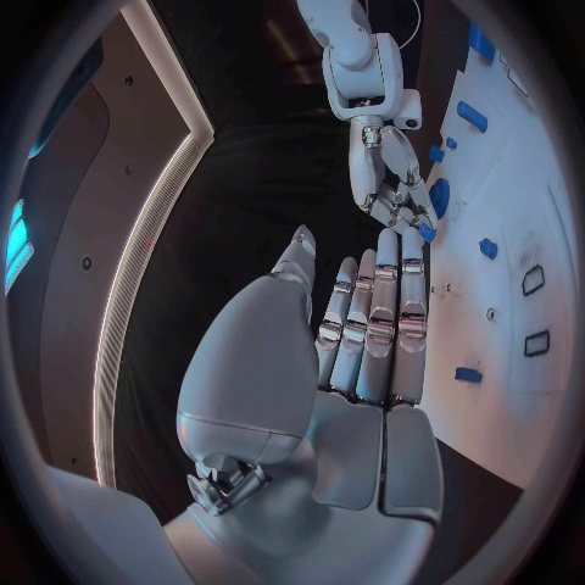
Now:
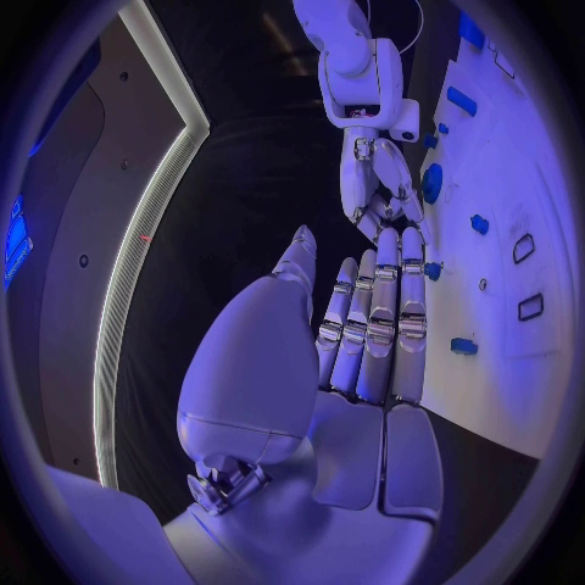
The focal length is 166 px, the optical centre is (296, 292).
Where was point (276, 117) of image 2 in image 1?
[280, 125]
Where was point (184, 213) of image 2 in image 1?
[188, 220]
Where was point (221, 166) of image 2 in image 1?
[225, 173]
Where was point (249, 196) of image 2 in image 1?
[252, 205]
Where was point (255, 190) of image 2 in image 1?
[258, 199]
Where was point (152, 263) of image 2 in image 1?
[155, 269]
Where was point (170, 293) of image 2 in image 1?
[172, 299]
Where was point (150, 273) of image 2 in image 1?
[153, 278]
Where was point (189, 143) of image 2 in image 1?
[194, 148]
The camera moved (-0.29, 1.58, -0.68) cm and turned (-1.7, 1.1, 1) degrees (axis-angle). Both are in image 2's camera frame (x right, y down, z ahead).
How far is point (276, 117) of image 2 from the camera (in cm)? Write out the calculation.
Match in image 1: (280, 125)
Lens distortion: small
Without the rotation = (280, 125) rotated by (1.7, -1.1, -1) degrees = (273, 115)
Disparity in x = 273 − 276 = -3 px, too small to triangulate
Depth by eye ≈ 81.0 cm
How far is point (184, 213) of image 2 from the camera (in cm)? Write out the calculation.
Match in image 1: (188, 220)
Lens distortion: too large to triangulate
Depth by eye ≈ 78.6 cm
